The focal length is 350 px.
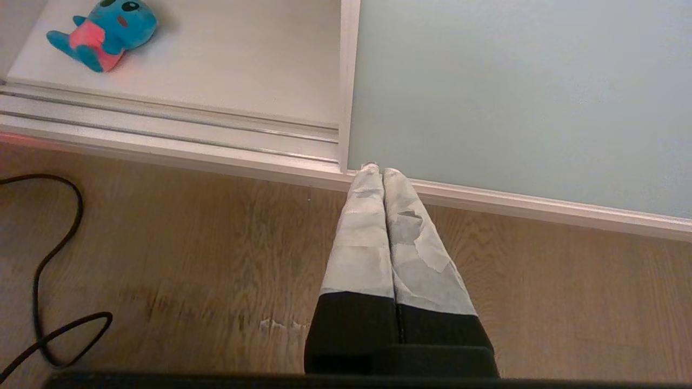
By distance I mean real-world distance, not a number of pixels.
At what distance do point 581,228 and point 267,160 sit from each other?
2.147ft

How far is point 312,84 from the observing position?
27.54 inches

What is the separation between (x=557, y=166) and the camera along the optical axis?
533 mm

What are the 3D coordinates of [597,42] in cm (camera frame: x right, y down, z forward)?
(22.2, -13.8, 31.0)

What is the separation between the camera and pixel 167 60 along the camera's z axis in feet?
2.29

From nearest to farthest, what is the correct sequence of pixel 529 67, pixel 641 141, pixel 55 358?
pixel 529 67 < pixel 641 141 < pixel 55 358

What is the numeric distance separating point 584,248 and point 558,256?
0.205ft

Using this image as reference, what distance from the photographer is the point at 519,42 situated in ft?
1.04

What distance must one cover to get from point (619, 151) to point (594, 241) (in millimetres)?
313

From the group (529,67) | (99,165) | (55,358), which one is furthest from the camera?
(99,165)

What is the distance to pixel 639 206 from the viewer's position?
651 millimetres

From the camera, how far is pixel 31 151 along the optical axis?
0.72m

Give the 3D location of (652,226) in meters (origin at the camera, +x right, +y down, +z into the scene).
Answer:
(0.606, 0.060, 0.692)

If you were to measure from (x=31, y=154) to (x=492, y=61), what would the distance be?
34.77 inches

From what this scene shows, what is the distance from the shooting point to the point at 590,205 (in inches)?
25.56

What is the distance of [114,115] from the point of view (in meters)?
0.67

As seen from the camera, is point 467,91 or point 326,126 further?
point 326,126

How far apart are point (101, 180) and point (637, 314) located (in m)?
1.10

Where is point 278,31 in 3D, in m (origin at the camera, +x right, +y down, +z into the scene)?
(-0.150, -0.346, 0.731)

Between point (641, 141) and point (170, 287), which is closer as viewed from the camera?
point (641, 141)

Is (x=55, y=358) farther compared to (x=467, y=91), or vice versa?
(x=55, y=358)

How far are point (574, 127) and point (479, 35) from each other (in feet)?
0.71

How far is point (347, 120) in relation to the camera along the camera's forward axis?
1.568 ft
